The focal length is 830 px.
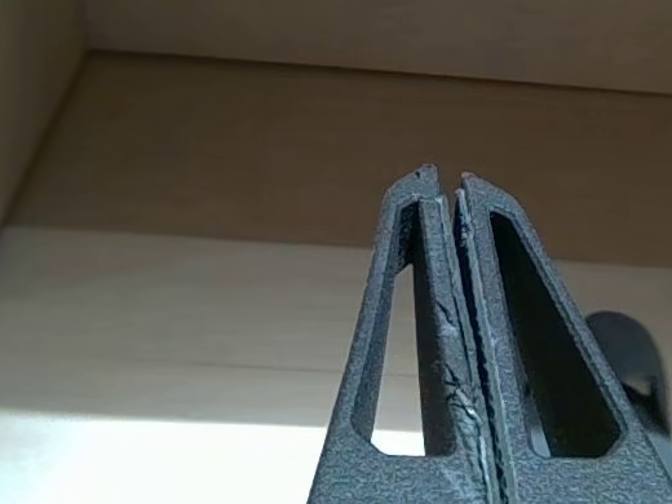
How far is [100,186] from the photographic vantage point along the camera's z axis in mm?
1115

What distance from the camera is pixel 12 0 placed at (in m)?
1.017

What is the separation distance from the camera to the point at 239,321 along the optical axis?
3.185 ft

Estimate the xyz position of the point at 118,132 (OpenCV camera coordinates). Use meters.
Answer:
(-0.305, -0.169, 1.191)

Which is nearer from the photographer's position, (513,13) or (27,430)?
(27,430)

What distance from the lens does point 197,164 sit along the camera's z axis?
115.1 centimetres

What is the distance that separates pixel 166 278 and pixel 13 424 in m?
0.238

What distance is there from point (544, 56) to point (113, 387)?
0.806 metres

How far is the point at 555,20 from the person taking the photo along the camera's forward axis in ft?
4.032

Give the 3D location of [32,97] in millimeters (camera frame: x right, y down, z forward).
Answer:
(-395, -203, 1110)

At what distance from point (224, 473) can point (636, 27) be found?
2.909 feet

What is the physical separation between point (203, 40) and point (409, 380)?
696 mm

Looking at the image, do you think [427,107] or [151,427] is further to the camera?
[427,107]

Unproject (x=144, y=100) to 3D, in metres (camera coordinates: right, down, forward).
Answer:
(-0.282, -0.225, 1.244)

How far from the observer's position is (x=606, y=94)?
1306 mm

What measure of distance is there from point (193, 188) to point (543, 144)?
0.509 meters

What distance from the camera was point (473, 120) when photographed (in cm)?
124.5

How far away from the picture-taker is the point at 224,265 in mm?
1030

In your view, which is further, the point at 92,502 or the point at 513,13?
the point at 513,13

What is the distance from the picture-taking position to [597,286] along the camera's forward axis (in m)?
1.026

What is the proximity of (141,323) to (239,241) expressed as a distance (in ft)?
0.545
